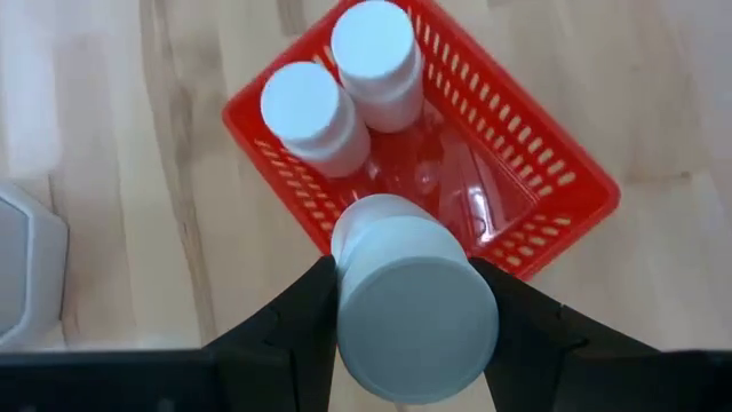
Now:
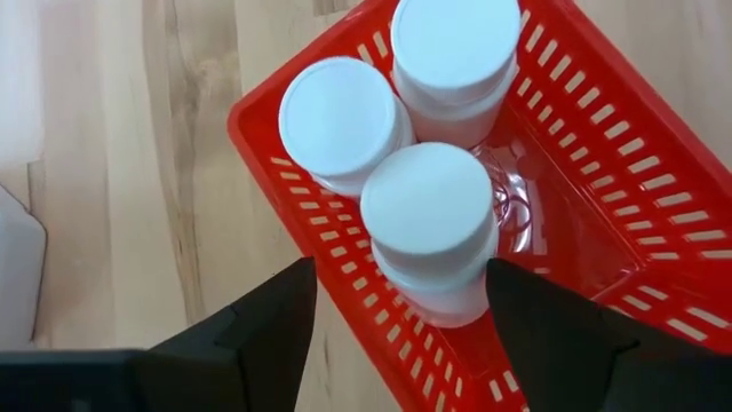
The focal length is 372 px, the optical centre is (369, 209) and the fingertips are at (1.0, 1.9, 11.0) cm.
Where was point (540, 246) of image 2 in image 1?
[462, 195]
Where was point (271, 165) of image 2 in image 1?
[257, 145]
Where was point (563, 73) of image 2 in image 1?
[460, 66]
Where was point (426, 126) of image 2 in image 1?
[366, 110]
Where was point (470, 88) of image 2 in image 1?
[387, 77]
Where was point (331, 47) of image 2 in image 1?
[293, 55]
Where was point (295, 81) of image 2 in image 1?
[270, 79]
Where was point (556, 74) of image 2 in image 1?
[457, 67]
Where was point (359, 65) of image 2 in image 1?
[313, 66]
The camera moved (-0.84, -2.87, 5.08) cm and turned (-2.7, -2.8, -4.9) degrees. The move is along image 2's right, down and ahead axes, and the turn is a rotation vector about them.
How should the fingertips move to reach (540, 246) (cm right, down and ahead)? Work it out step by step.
In image 1: (462, 195)
Lens distortion: small
Corrected for the turn = (462, 195) rotated by (2.7, 2.8, 4.9) degrees = (483, 186)
Disparity in y = 186 - 246 = -60 px
Pixels from centre = 186 - 209 = -23 px
Depth = (focal length × move down - pixels from centre × move ahead) / disparity = (372 × (-2.87) - (-23) × 5.08) / (-60) = (-1067.64 - (-116.84)) / (-60) = -950.8 / (-60) = 15.8 cm
Right of the camera = (x - centre x) × depth / focal length = (540 - 369) × 15.8 / 372 = 7.3 cm
Down from the camera = (y - centre y) × depth / focal length = (246 - 209) × 15.8 / 372 = 1.6 cm
From the fingertips = (right, down, depth) - fingertips = (7.3, 1.6, 15.8) - (1.0, 1.9, 11.0) = (6.3, -0.3, 4.8) cm
If I closed now, would that point be between the fingertips? no
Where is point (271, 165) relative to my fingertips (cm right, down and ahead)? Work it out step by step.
In image 1: (257, 145)
Lens distortion: small
Corrected for the turn = (257, 145) rotated by (2.7, 2.8, 4.9) degrees = (282, 119)
Disparity in y = 119 - 165 = -46 px
Pixels from centre = 119 - 209 = -90 px
Depth = (focal length × move down - pixels from centre × move ahead) / disparity = (372 × (-2.87) - (-90) × 5.08) / (-46) = (-1067.64 - (-457.2)) / (-46) = -610.44 / (-46) = 13.3 cm
Right of the camera = (x - centre x) × depth / focal length = (271 - 369) × 13.3 / 372 = -3.5 cm
Down from the camera = (y - centre y) × depth / focal length = (165 - 209) × 13.3 / 372 = -1.6 cm
From the fingertips = (right, down, depth) - fingertips = (-3.5, -1.6, 13.3) - (1.0, 1.9, 11.0) = (-4.5, -3.5, 2.3) cm
If I closed now, would that point be between the fingertips? no
